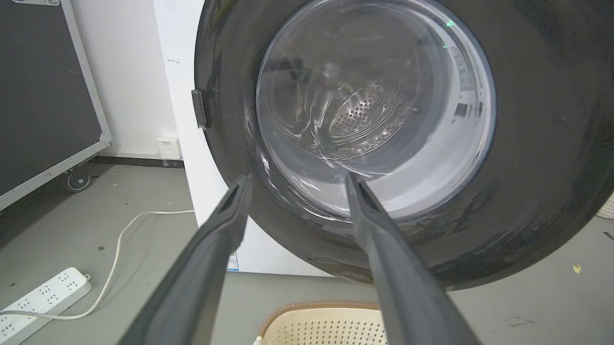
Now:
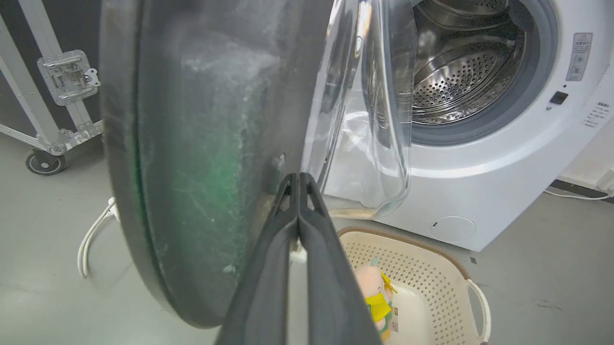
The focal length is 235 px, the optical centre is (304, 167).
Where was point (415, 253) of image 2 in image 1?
[366, 316]
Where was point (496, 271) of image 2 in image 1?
[460, 297]
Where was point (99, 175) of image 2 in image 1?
out of view
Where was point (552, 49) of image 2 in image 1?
[444, 58]
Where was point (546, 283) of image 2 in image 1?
[512, 293]
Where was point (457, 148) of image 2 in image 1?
[381, 180]
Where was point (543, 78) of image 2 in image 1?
[443, 91]
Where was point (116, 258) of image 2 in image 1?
out of view
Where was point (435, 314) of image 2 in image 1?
out of view
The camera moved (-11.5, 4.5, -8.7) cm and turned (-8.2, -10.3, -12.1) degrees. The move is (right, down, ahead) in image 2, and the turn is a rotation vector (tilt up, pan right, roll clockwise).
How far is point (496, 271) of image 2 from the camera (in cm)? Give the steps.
Same point in image 1: (460, 297)
Lens distortion: too large to triangulate
Estimated depth ≈ 65.9 cm
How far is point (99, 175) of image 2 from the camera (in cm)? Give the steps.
Same point in image 1: out of view, so can't triangulate
Estimated depth ≈ 80.4 cm
